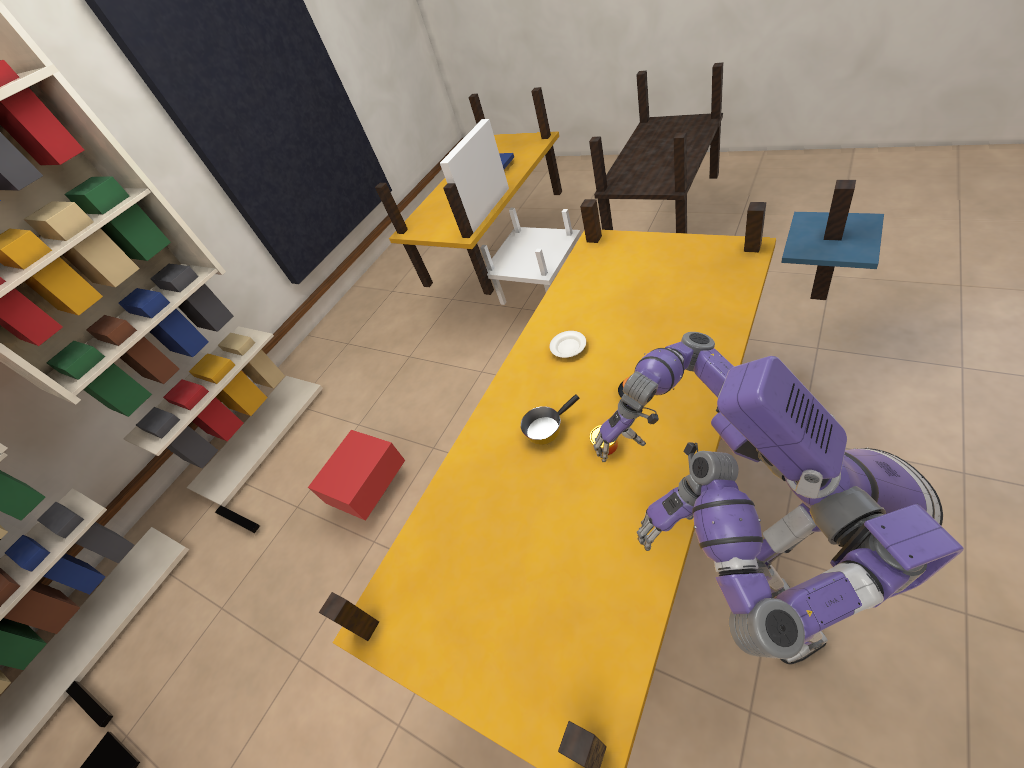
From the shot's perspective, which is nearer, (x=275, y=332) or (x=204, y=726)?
(x=204, y=726)

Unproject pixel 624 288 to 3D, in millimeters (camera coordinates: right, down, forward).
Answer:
(490, -416, 2210)

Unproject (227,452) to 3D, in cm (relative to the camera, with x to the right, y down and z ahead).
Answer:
(-184.3, 44.4, 328.5)

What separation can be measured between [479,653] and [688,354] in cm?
101.1

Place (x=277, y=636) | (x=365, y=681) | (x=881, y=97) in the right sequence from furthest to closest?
(x=881, y=97) > (x=277, y=636) > (x=365, y=681)

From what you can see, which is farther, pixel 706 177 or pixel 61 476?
pixel 706 177

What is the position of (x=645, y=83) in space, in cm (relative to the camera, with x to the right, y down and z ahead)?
(81.6, -183.7, 309.9)

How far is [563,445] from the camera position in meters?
1.766

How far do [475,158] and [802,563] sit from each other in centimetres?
247.5

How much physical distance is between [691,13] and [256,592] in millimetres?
4580

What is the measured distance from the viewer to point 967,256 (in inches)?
111.16

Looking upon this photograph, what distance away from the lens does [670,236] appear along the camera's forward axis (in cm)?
236.1

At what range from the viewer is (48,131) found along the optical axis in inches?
82.68

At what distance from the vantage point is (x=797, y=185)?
11.884 feet

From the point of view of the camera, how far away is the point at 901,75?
3306 millimetres

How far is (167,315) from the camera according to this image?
2570 mm

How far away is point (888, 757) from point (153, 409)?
357.5 centimetres

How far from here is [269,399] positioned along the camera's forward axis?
352.5cm

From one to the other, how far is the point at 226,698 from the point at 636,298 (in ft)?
8.392

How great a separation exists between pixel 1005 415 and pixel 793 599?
2.134 metres

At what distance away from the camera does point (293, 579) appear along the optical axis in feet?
8.558

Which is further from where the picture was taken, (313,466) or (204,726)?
(313,466)

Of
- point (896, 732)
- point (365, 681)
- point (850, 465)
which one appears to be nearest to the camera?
point (850, 465)
